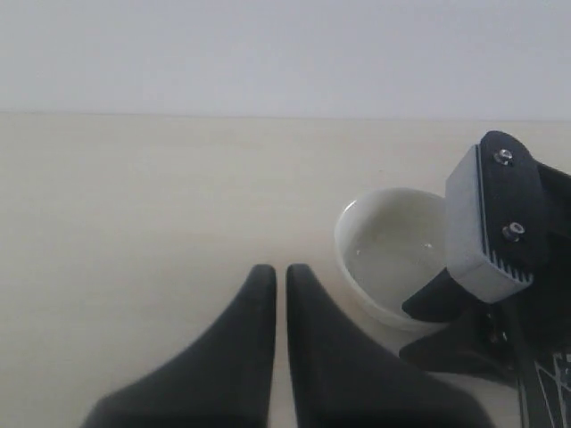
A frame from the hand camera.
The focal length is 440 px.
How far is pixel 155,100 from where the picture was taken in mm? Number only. 634
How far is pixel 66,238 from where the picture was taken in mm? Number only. 421
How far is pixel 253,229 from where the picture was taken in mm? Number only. 441
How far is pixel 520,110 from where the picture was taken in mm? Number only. 656
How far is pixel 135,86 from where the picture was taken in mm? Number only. 623
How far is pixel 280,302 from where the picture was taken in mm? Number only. 108
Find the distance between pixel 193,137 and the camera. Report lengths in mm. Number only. 595
